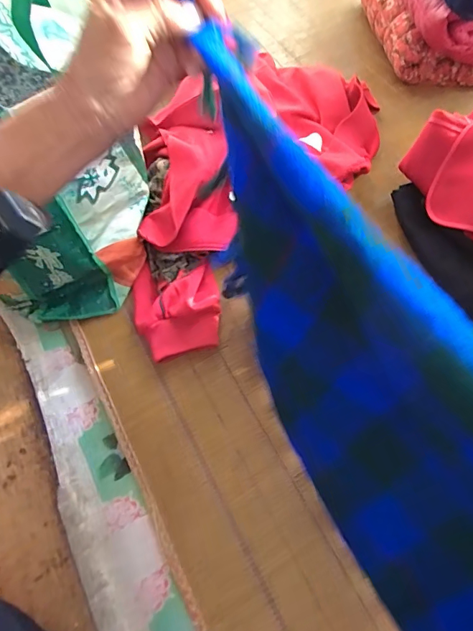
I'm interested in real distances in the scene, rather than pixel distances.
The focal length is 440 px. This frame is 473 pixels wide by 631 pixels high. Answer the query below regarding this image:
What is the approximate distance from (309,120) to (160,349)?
17.70 inches

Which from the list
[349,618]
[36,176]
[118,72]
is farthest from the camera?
[349,618]

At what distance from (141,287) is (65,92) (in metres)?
0.400

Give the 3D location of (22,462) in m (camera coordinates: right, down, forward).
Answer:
(-0.256, 0.173, 0.592)

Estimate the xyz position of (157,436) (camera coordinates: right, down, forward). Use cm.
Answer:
(-9.4, 14.5, 58.3)

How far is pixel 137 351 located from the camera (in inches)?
24.67

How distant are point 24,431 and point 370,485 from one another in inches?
17.26

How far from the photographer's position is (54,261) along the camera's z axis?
21.97 inches

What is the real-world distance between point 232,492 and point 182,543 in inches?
2.97

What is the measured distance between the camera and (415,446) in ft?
1.102

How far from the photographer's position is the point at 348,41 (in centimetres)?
83.1

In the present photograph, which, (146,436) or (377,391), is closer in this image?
(377,391)

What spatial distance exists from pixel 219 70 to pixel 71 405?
0.483m

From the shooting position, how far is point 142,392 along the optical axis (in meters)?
0.598

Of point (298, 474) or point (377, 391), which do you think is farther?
point (298, 474)

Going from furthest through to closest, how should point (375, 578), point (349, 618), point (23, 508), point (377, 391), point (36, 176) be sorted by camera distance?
point (23, 508) → point (349, 618) → point (375, 578) → point (377, 391) → point (36, 176)

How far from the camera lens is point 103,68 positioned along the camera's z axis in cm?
25.7

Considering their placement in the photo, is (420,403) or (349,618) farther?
(349,618)

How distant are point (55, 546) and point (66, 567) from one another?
0.082 ft

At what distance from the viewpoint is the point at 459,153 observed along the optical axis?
1.733ft

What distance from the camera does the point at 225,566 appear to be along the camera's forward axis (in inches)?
20.43

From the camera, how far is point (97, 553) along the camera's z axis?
1.780 ft

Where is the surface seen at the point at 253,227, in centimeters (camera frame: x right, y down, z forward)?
(1.6, -7.7, 36.1)
